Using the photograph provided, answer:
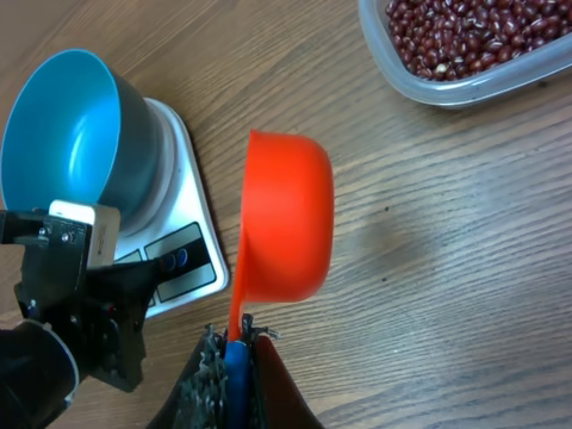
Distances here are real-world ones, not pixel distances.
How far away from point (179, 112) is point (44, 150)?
0.463 ft

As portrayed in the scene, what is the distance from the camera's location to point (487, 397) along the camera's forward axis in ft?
0.83

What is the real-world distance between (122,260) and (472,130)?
12.54 inches

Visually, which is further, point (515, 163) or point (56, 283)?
point (515, 163)

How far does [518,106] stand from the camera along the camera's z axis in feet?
0.88

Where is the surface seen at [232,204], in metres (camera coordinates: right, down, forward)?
(-0.049, -0.009, 0.349)

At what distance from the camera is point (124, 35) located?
44.4cm

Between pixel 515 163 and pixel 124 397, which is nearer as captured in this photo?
pixel 515 163

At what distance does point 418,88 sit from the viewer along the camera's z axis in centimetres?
22.2

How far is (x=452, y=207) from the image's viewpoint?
0.28m

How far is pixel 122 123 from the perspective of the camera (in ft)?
0.91

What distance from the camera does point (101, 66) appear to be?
301mm

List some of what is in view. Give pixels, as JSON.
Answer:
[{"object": "orange scoop", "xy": [285, 215]}]

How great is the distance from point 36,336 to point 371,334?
0.22 m

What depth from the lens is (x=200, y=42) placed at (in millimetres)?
391

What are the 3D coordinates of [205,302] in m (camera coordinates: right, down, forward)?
(-0.074, 0.079, 0.346)

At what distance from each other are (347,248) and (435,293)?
0.220 feet

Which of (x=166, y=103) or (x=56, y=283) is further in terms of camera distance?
(x=166, y=103)
